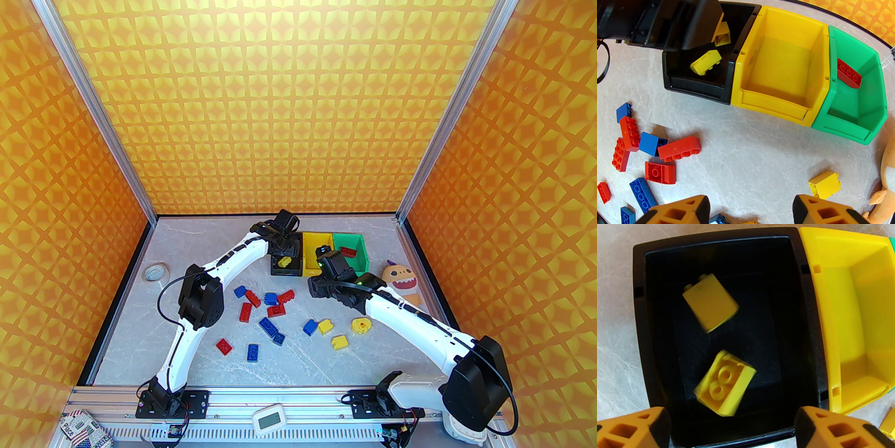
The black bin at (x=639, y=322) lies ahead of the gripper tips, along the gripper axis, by 1.7 in.
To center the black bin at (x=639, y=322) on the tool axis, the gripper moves 1.9 in to the left and 1.0 in up.
